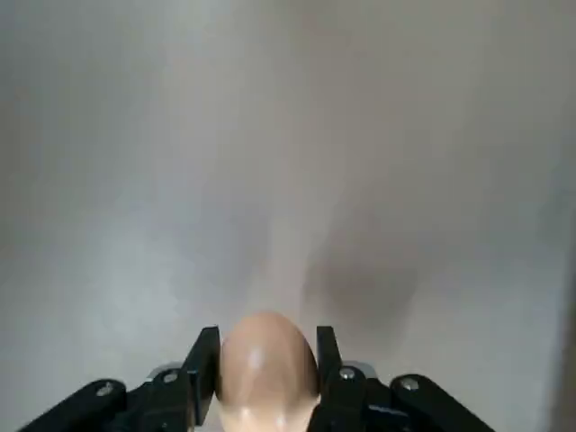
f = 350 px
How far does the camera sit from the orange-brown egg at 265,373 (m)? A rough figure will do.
~0.13 metres.
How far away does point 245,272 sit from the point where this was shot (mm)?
~215 millimetres.
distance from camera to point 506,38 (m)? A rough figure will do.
~0.19 metres.
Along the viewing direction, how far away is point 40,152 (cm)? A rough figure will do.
~23 centimetres.
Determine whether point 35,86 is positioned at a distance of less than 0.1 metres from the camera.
No.
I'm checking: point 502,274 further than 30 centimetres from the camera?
No.
